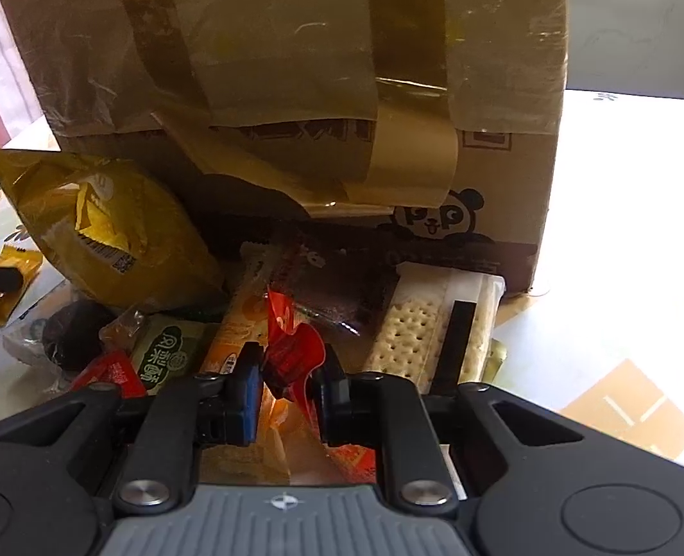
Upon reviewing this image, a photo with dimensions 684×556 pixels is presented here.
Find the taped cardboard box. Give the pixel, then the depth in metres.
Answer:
(289, 38), 0.172 metres

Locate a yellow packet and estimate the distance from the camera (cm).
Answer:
[0,305], 27.3 cm

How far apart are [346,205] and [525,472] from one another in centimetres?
12.1

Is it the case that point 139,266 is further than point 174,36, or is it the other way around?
point 139,266

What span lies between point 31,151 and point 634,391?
31.8cm

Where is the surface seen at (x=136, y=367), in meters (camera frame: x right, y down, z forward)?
(-0.099, 0.046, 0.218)

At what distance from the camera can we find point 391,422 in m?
0.082

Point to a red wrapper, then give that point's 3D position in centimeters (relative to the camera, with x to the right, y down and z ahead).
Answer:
(292, 350), at (-1.3, 2.0, 13.1)

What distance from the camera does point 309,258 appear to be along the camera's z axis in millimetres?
238

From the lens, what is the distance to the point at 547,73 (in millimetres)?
156

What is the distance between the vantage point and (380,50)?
167mm

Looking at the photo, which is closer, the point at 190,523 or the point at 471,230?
the point at 190,523

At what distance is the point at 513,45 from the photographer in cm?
15.2

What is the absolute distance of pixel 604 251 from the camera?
10.05 inches

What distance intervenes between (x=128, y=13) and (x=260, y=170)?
0.345 ft

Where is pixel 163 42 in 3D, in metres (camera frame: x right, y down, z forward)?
(-0.078, -0.105, 0.185)

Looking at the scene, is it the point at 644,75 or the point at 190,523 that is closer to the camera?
the point at 190,523

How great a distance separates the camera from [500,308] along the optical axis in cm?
24.0

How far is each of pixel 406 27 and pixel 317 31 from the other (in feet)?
0.114

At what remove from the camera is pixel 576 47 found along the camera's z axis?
1249 millimetres
